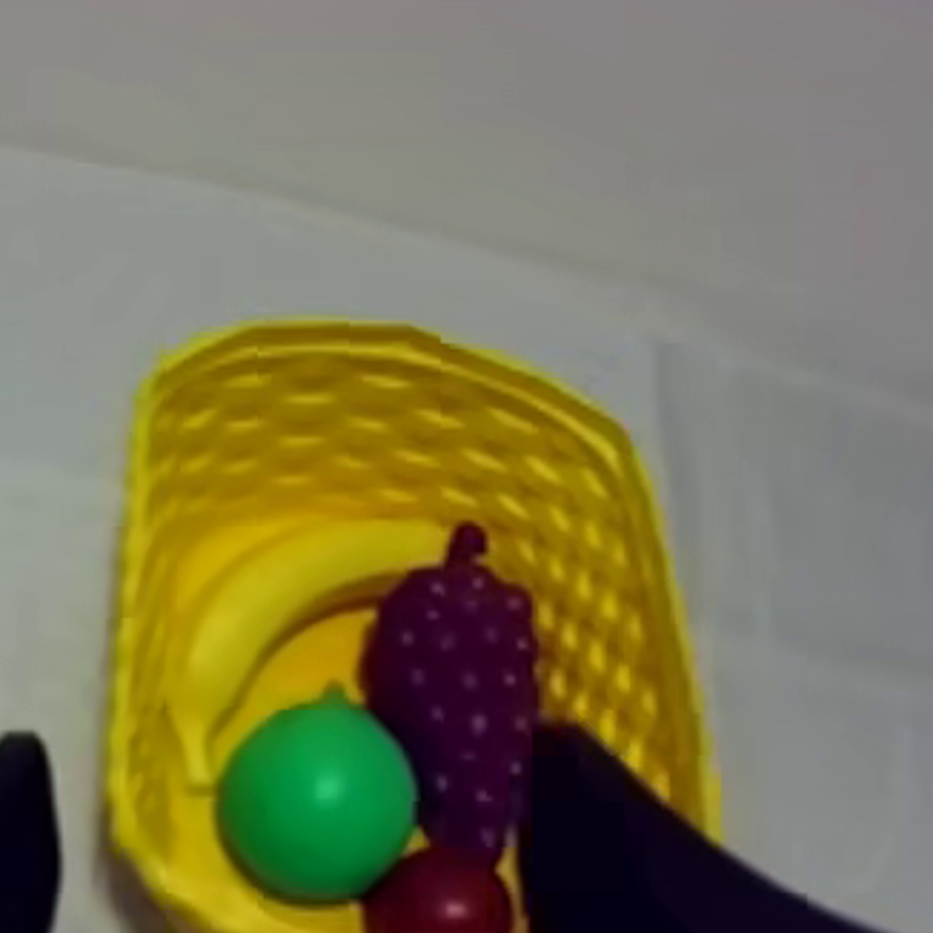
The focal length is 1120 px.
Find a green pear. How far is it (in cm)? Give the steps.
Pixel: (316, 797)
Endpoints: (246, 874), (387, 732)
Apparent span = √((387 - 246)² + (874 - 732)²) = 200 px
True span ≈ 6.2 cm
Depth = focal length · true span / apparent span = 1120 · 6.2 / 200 = 34.7 cm
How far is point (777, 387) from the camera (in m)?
0.574
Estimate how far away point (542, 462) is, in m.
0.403
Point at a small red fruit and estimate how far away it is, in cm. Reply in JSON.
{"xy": [436, 902], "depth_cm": 31.3}
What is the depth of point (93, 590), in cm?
40.9
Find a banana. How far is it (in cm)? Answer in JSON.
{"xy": [259, 608], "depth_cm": 38.4}
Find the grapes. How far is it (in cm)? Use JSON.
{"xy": [453, 679], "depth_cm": 36.9}
